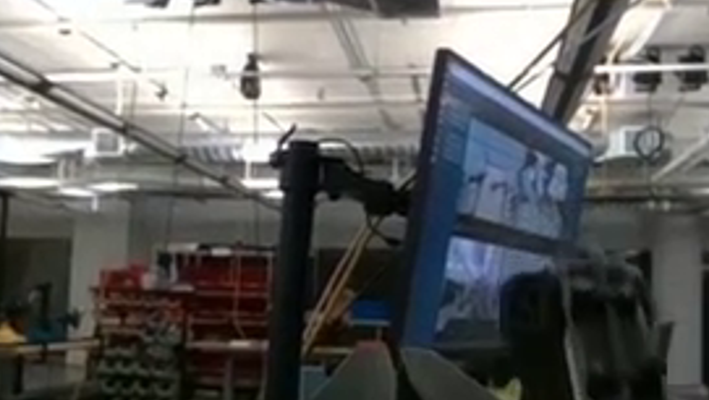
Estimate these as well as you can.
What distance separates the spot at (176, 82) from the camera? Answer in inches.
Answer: Approx. 196.9 in
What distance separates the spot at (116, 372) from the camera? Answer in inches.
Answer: Approx. 179.1 in
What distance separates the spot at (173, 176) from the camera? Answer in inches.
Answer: Approx. 195.6 in
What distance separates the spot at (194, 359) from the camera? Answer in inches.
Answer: Approx. 186.0 in
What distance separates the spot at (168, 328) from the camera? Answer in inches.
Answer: Approx. 180.8 in
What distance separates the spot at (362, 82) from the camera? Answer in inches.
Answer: Approx. 196.7 in
